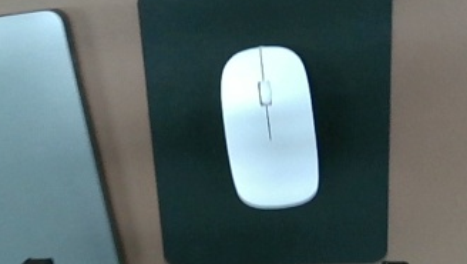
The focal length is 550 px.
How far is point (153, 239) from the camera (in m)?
0.400
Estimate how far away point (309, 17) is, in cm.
35.4
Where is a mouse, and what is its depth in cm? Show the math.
Location: (266, 100)
Opposite edges: (259, 46), (279, 209)
Apparent span = √((279 − 259)² + (209 − 46)²) = 164 px
Physical span ≈ 11.3 cm
Distance from the camera = focal length × physical span / apparent span = 550 × 11.3 / 164 = 37.9 cm
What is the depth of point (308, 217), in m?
0.391
